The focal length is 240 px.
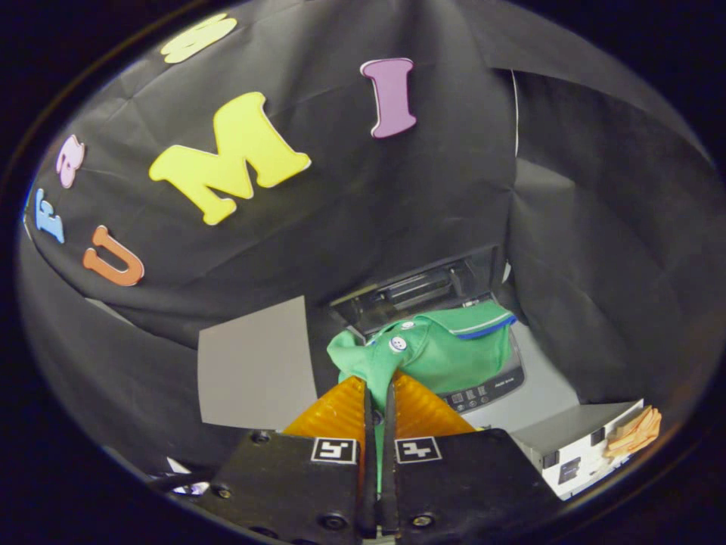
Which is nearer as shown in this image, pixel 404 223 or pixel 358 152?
pixel 358 152

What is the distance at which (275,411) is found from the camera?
14.86 inches

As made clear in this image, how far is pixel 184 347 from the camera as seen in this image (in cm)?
105.7

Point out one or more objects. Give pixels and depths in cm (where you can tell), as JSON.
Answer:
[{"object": "white box", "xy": [575, 446]}, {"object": "washing machine", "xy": [488, 383]}, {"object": "plain grey panel", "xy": [254, 371], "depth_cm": 44.6}, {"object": "green shirt", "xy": [435, 351], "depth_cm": 12.8}]

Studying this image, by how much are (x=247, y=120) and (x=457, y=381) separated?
63.1 cm

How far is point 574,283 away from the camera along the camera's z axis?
0.558 m

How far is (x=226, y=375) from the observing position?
1.502 feet

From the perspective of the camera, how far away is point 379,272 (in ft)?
3.394

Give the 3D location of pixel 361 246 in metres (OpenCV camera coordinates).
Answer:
(-0.005, -0.109, 0.884)

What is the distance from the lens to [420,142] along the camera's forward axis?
57.1 cm

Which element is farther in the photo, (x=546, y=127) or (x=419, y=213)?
(x=419, y=213)

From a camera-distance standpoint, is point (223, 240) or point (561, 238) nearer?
point (561, 238)

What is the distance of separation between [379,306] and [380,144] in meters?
0.474

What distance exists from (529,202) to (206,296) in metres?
1.264

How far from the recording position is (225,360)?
482mm

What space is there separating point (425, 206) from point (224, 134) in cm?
66.4

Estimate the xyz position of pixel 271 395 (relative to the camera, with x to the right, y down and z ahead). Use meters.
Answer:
(-0.188, 0.278, 0.402)

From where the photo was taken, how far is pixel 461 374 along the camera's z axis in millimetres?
124
